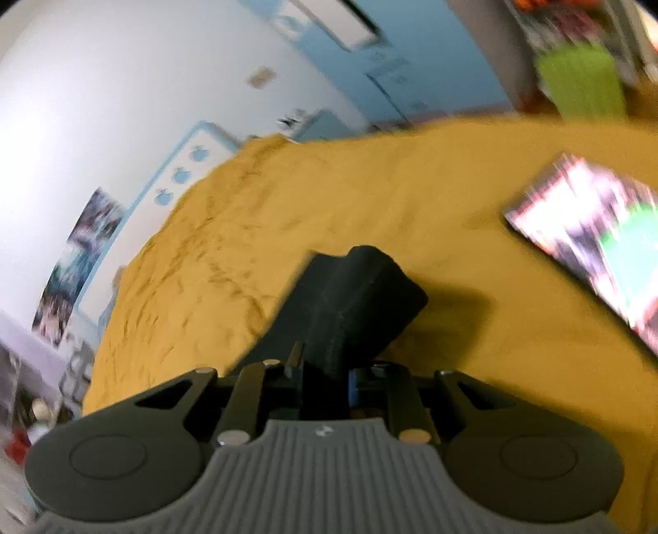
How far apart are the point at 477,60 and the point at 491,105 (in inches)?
10.51

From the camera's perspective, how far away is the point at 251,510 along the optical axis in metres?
0.041

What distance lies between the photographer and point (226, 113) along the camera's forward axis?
1.727 meters

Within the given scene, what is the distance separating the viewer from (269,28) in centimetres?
160.6

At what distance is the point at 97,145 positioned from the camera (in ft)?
4.766

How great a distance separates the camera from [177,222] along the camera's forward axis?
1.352 meters

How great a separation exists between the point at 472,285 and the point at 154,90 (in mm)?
2157

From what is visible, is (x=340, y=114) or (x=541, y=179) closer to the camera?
(x=541, y=179)

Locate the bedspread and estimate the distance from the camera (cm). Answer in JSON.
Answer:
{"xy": [370, 197], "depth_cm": 30.7}

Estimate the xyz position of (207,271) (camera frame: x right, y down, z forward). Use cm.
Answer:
(-26.7, -1.8, 65.9)

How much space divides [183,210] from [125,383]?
0.945 meters

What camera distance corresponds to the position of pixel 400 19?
3.292 feet

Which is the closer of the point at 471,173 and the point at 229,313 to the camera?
the point at 471,173

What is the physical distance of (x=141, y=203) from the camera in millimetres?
1665

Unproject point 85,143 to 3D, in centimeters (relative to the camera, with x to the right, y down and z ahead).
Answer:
(-156.4, -88.2, 141.0)

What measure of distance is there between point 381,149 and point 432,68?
4.238 ft

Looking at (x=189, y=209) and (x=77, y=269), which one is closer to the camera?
(x=189, y=209)

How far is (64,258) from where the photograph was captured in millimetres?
1565

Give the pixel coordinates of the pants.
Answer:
[353,304]
